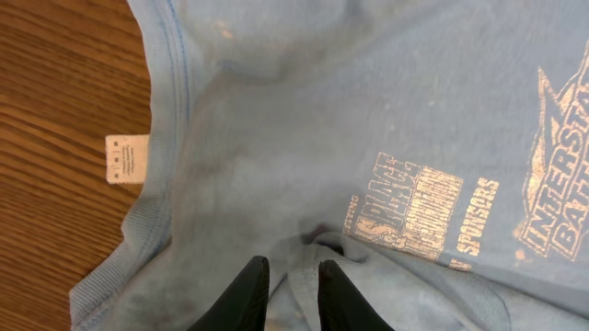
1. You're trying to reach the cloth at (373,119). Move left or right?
right
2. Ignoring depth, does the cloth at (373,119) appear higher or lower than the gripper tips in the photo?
higher
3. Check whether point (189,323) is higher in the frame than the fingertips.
no
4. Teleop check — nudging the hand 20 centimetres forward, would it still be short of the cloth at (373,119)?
no
